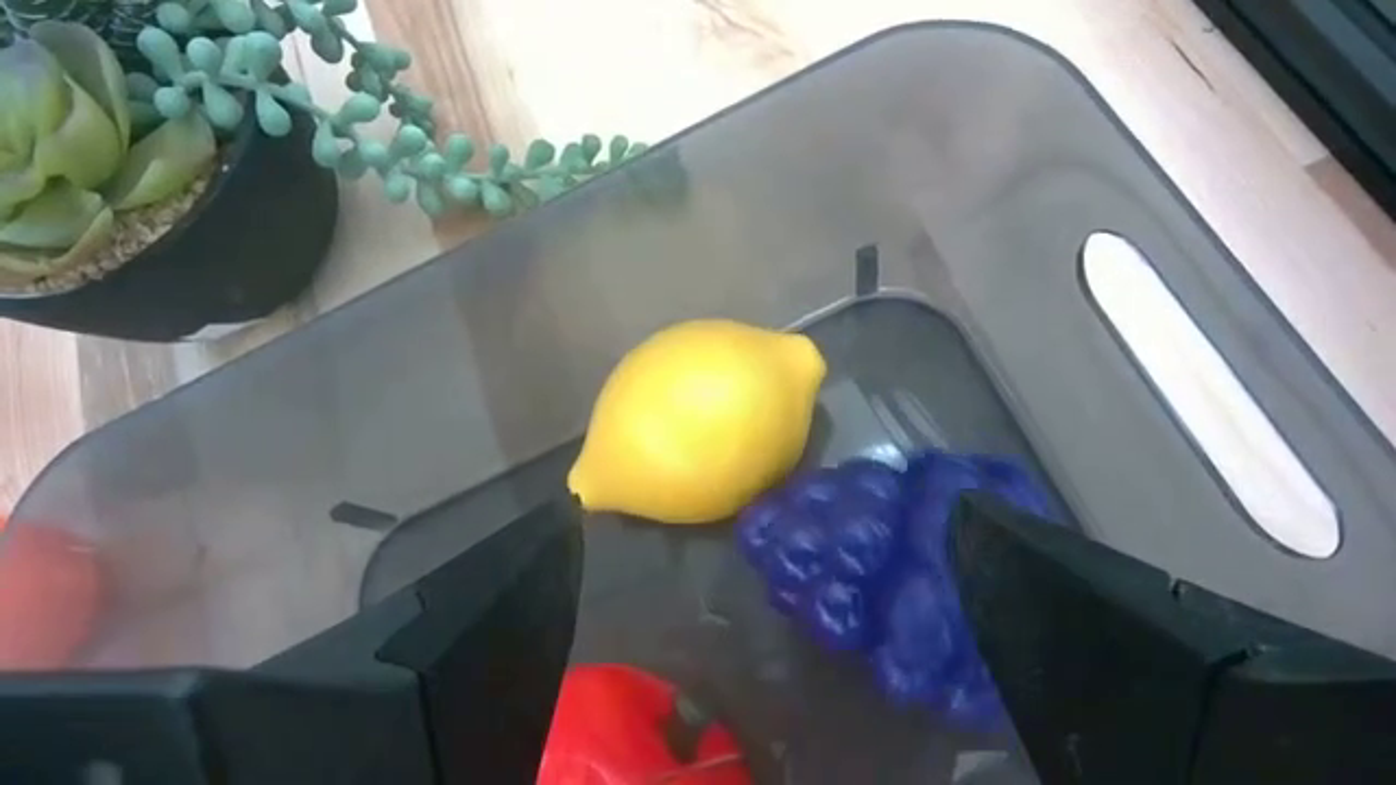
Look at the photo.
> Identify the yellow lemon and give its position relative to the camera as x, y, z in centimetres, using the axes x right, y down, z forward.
(0.0, 0.5, 14.2)
